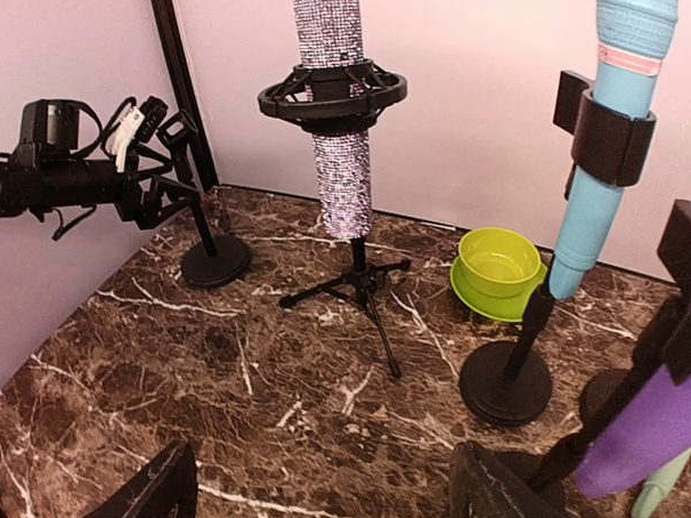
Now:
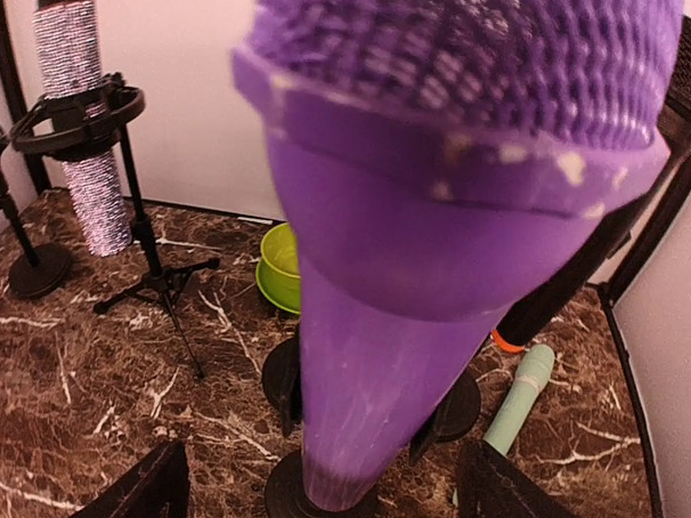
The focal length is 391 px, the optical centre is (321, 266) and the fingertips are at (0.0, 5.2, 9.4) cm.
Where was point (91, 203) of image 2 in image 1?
[343, 182]
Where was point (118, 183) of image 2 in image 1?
[368, 166]
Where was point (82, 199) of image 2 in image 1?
[335, 176]
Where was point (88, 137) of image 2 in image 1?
[366, 109]
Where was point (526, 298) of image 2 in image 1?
out of view
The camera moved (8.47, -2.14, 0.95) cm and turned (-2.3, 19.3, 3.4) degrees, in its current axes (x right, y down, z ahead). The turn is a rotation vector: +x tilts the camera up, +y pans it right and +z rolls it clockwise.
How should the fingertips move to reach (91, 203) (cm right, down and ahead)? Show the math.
In image 1: (343, 182)
Lens distortion: too large to triangulate
Estimated depth ≈ 23.7 cm
Right of the camera ≈ -15.9 cm
Down from the camera ≈ -4.4 cm
From the fingertips = (right, down, depth) - fingertips = (-15.9, -4.4, 23.7) - (0.0, 5.2, 9.4) = (-15.9, -9.6, 14.3) cm
If I closed now, would that point be between the fingertips? no
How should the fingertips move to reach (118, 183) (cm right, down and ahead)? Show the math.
In image 1: (368, 166)
Lens distortion: too large to triangulate
Estimated depth ≈ 25.0 cm
Right of the camera ≈ -14.5 cm
Down from the camera ≈ -6.0 cm
From the fingertips = (right, down, depth) - fingertips = (-14.5, -6.0, 25.0) - (0.0, 5.2, 9.4) = (-14.5, -11.2, 15.6) cm
If I closed now, would that point be between the fingertips? no
